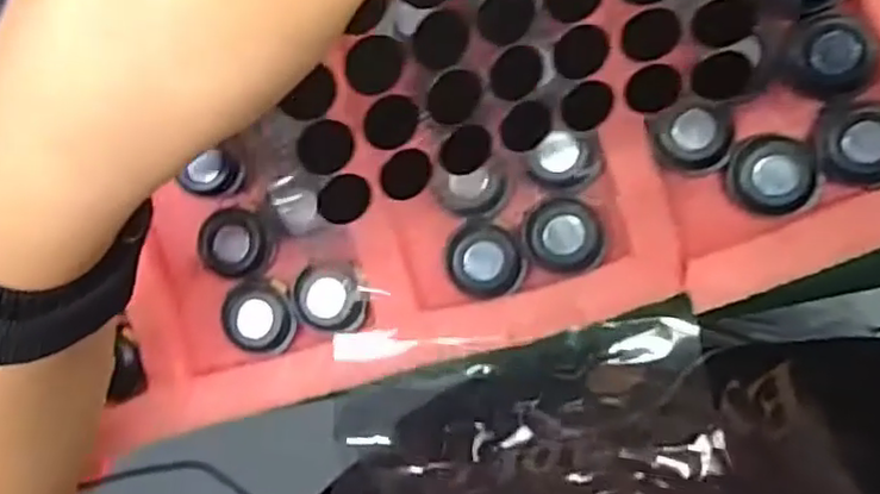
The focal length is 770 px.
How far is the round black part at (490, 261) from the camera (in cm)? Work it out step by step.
Opposite edges: (446, 261), (523, 261)
Physical span: about 2.8 cm
Apparent span = 523 - 446 = 77 px
Distance from the camera = focal length * physical span / apparent span = 770 * 2.8 / 77 = 28.0 cm
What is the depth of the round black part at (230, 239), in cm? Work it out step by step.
Opposite edges: (198, 245), (271, 245)
Physical span: about 2.9 cm
Apparent span = 271 - 198 = 73 px
Distance from the camera = focal length * physical span / apparent span = 770 * 2.9 / 73 = 30.6 cm
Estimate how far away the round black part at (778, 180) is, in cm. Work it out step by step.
Opposite edges: (727, 175), (817, 175)
Physical span: about 3.1 cm
Apparent span = 817 - 727 = 90 px
Distance from the camera = focal length * physical span / apparent span = 770 * 3.1 / 90 = 26.5 cm
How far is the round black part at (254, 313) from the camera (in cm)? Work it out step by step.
Opposite edges: (221, 318), (295, 318)
Physical span: about 2.9 cm
Apparent span = 295 - 221 = 74 px
Distance from the camera = focal length * physical span / apparent span = 770 * 2.9 / 74 = 30.2 cm
